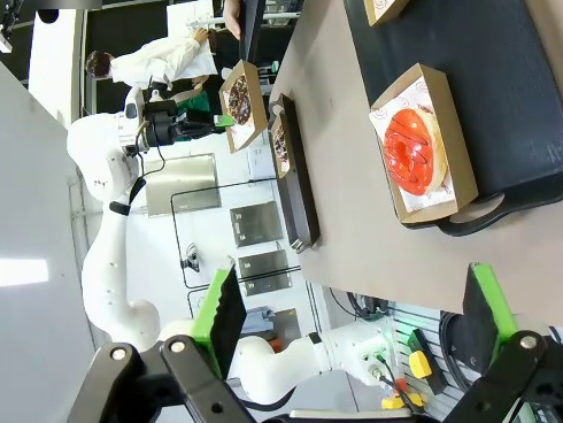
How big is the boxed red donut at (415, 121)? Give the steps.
Actual size ≈ 14.8 cm
Edge pixels: (402, 75), (441, 217)
Apparent size = √((441 − 402)² + (217 − 75)²) = 147 px
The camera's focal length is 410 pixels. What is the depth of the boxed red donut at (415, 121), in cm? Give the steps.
Distance = focal length × actual size ÷ apparent size = 410 × 14.8 ÷ 147 = 41.3 cm
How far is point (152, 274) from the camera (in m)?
4.02
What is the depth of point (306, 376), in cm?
97.7
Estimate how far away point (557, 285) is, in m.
0.30
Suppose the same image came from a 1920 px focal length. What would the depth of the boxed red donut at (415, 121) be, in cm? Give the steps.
Distance = focal length × actual size ÷ apparent size = 1920 × 14.8 ÷ 147 = 193.3 cm
